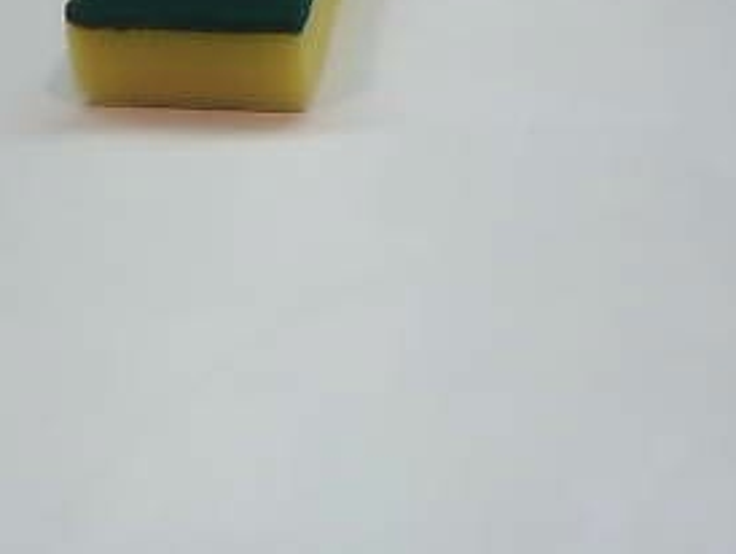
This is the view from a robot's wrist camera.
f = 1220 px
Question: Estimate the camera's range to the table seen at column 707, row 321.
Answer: The z-distance from the camera to the table seen at column 707, row 321 is 280mm.

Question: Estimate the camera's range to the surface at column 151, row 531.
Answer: The z-distance from the camera to the surface at column 151, row 531 is 246mm.

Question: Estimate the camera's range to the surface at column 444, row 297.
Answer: The z-distance from the camera to the surface at column 444, row 297 is 289mm.

